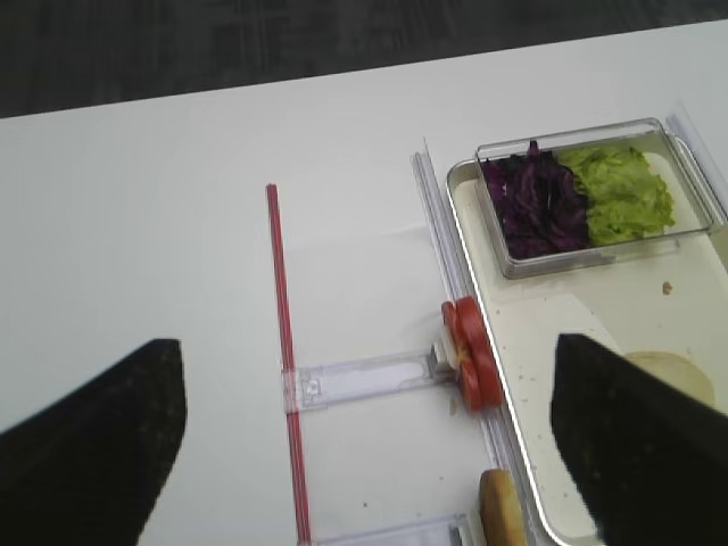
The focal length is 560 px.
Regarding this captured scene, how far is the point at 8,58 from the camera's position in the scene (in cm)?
158.8

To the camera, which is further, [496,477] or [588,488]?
[496,477]

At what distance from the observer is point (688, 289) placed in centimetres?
52.4

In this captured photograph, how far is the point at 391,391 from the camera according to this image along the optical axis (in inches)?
19.50

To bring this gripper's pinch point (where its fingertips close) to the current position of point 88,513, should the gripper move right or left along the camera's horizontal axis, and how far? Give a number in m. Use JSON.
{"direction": "left", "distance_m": 0.041}

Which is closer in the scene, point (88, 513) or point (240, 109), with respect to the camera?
point (88, 513)

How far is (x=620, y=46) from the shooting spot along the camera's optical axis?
668 millimetres

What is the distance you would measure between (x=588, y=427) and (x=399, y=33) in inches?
62.84

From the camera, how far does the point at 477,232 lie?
1.848ft

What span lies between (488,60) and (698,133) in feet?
0.80

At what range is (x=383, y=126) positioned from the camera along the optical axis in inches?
24.91

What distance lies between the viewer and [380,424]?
483 millimetres

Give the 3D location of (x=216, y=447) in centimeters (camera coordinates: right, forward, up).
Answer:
(-12.7, 48.1, -17.3)

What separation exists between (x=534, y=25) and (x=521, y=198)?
46.92 inches

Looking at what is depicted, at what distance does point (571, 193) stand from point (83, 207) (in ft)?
1.67

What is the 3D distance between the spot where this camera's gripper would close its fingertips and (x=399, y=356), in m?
0.40

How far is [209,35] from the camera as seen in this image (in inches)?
62.77

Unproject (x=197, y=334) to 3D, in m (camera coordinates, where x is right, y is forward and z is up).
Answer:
(-0.159, 0.528, -0.084)

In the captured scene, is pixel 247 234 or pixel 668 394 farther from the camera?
pixel 247 234

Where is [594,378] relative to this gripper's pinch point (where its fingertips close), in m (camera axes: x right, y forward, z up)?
(0.040, -0.021, 0.005)

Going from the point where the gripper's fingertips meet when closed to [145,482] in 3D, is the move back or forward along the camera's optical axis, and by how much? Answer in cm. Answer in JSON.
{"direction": "back", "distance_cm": 2.0}

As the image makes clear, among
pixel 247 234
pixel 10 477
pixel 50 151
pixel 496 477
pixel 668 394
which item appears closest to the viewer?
pixel 10 477

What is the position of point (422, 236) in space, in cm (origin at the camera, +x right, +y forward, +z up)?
(5.8, 56.6, 1.1)

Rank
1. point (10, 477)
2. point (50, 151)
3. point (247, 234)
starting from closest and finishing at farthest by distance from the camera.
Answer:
point (10, 477)
point (247, 234)
point (50, 151)

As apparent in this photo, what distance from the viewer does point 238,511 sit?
0.46m

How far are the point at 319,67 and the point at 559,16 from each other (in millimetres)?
687

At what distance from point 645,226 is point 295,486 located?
0.39m
